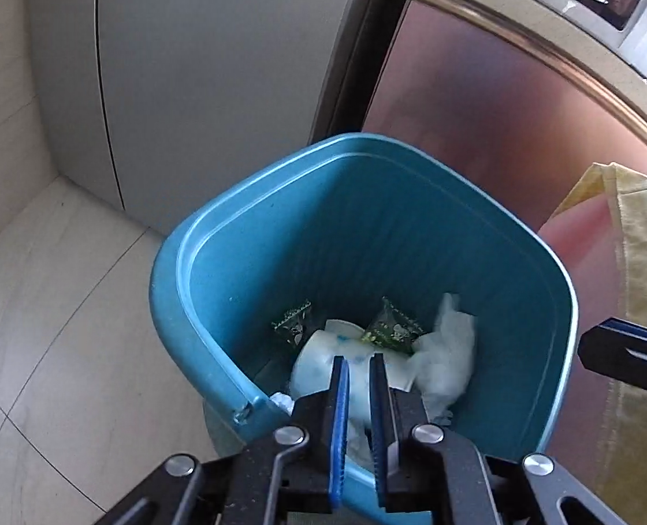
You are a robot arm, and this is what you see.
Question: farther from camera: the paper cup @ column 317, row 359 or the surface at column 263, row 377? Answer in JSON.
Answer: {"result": "surface at column 263, row 377"}

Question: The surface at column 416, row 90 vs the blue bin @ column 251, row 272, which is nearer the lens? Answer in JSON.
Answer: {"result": "blue bin @ column 251, row 272"}

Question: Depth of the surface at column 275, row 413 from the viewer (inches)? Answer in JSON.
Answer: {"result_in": 4.2}

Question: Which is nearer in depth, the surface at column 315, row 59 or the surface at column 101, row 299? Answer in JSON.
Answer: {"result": "surface at column 315, row 59"}

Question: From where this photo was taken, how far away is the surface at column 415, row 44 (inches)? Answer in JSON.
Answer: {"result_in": 16.4}

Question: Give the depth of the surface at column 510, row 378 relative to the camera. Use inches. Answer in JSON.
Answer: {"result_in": 7.3}

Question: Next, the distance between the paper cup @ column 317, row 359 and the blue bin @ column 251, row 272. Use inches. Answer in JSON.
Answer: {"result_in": 3.0}

